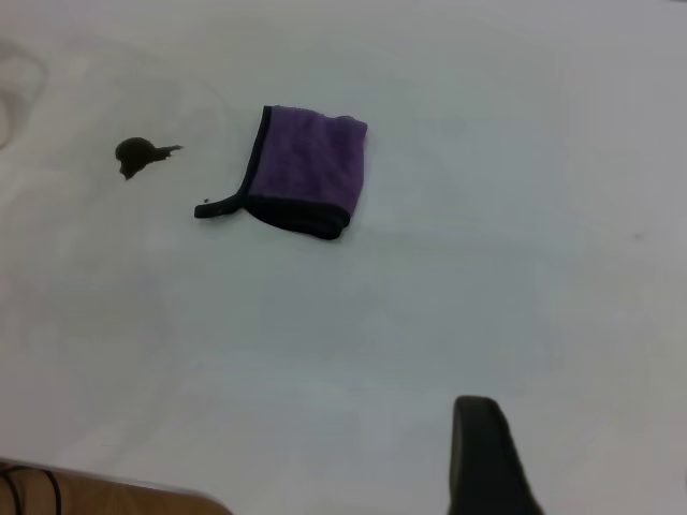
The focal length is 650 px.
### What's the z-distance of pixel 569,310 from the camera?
around 51.8 centimeters

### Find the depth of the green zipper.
I don't see any green zipper in this image.

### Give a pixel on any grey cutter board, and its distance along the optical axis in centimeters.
No grey cutter board in view, so I can't say.

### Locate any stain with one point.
134,155

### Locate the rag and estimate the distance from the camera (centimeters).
306,171, 57.4 centimeters

